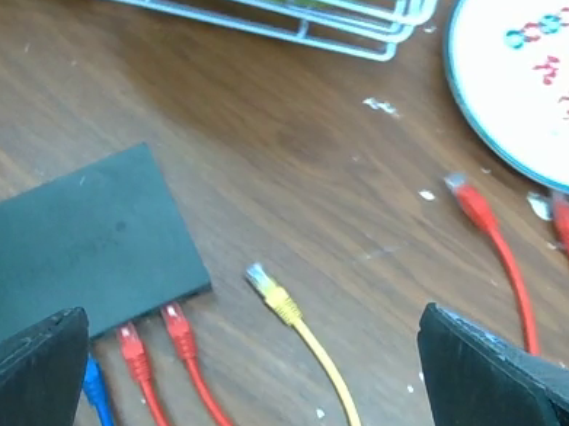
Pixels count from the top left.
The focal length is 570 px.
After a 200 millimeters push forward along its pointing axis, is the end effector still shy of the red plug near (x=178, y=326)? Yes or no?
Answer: No
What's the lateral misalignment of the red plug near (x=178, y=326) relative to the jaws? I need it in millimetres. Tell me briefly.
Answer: About 44 millimeters to the left.
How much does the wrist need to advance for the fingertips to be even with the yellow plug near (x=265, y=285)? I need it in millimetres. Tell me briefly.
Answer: Roughly 128 millimeters.
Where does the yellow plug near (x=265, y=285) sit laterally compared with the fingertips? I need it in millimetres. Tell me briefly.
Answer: Probably 7 millimeters to the right.
